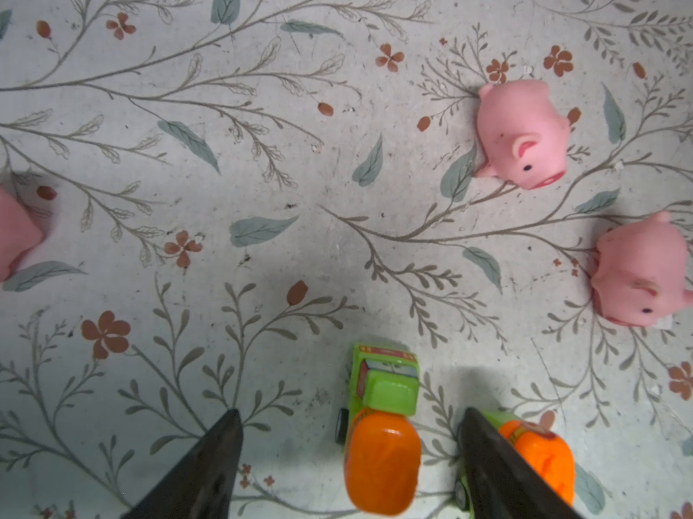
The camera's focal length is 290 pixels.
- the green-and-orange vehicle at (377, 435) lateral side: Right.
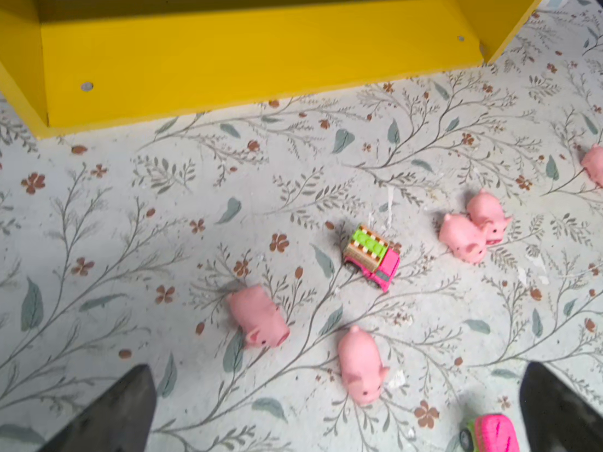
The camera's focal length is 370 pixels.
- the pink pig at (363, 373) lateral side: Right.
